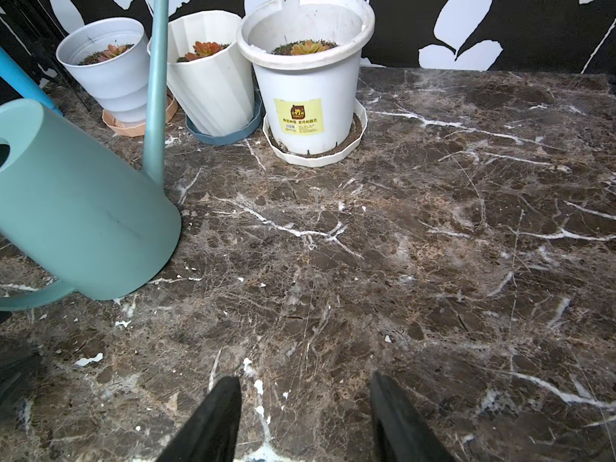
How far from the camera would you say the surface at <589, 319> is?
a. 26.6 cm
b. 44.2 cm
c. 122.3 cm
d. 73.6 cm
a. 26.6 cm
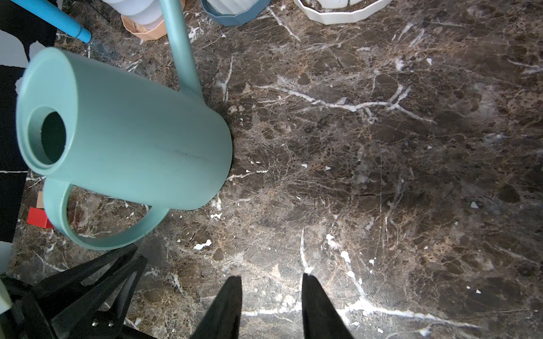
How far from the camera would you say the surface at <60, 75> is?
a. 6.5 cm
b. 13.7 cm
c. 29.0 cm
b. 13.7 cm
